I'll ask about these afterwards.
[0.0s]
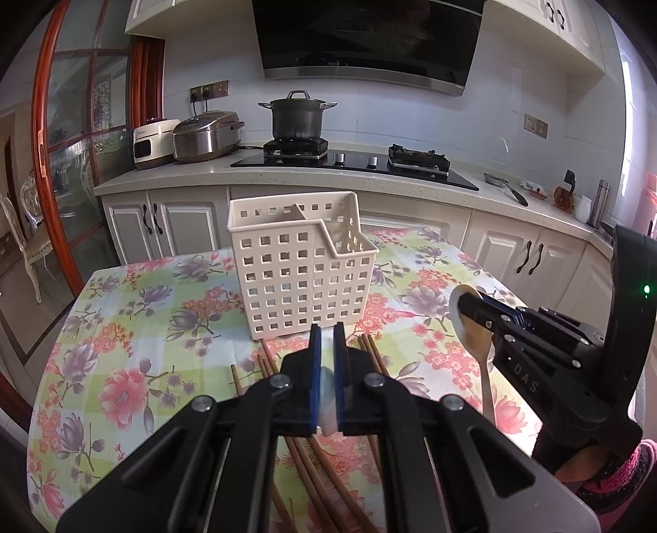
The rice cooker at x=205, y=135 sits 33 inches from the camera.
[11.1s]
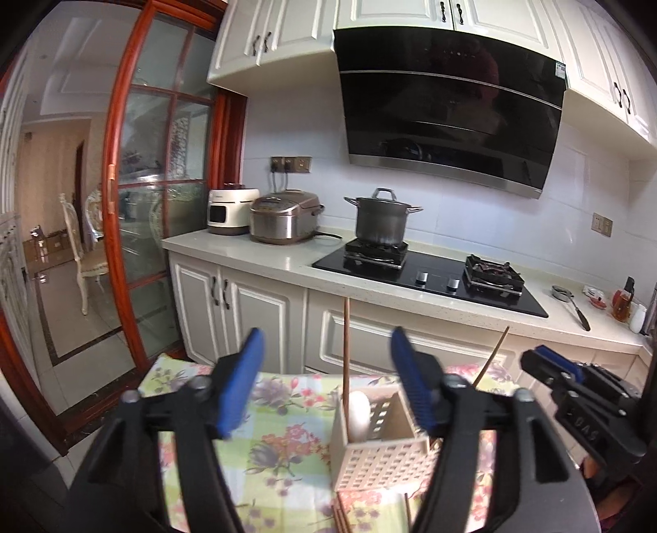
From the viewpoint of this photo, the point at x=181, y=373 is 16 inches away.
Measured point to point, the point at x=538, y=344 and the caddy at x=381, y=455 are 26 inches apart.
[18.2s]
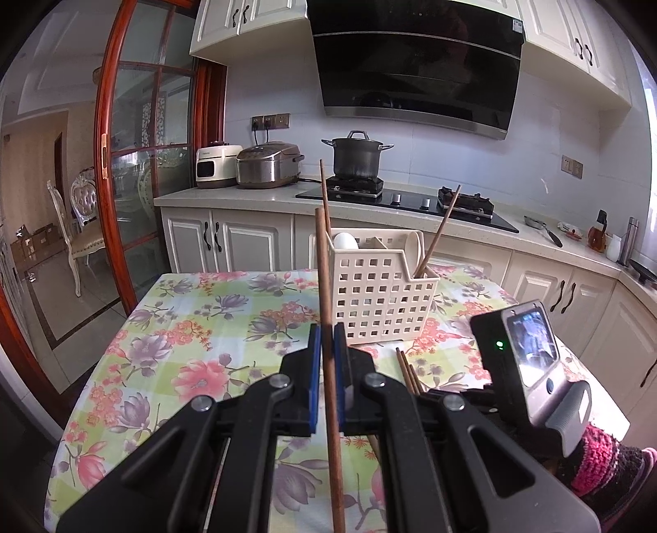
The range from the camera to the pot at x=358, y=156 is 35 inches.
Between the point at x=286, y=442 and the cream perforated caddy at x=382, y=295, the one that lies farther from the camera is the cream perforated caddy at x=382, y=295.
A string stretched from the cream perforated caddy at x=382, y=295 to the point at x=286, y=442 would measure 8 inches.
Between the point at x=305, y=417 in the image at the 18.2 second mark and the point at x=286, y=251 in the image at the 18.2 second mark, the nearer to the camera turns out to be the point at x=305, y=417 in the image at the 18.2 second mark.
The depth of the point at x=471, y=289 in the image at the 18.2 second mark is 20 inches.
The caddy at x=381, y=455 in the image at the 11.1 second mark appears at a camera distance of 8 inches.
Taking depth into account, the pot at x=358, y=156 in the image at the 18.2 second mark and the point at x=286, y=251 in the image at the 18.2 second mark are 18 inches apart.
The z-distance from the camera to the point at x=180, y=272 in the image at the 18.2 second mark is 46 inches.
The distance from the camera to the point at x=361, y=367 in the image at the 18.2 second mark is 3 inches.
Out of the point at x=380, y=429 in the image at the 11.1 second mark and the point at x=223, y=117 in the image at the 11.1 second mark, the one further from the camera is the point at x=223, y=117 in the image at the 11.1 second mark.
